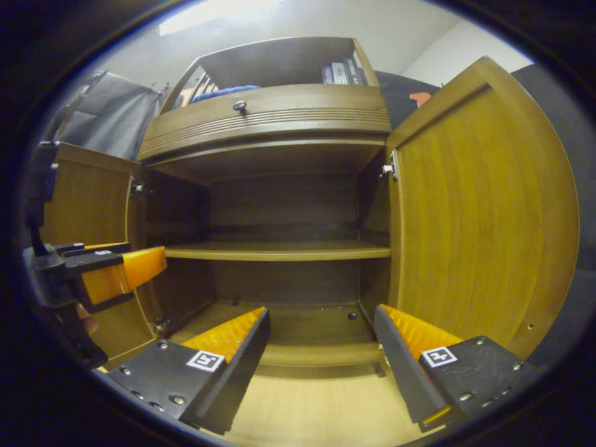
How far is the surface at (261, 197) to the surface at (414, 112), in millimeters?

roughly 504 millimeters

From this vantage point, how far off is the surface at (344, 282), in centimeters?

It's 63.7 centimeters away.

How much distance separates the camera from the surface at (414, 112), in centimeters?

Approximately 19.2 centimeters.

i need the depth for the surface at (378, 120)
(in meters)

Maybe 0.289 meters.

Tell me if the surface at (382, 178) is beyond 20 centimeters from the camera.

yes

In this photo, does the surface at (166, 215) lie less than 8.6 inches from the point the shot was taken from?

no

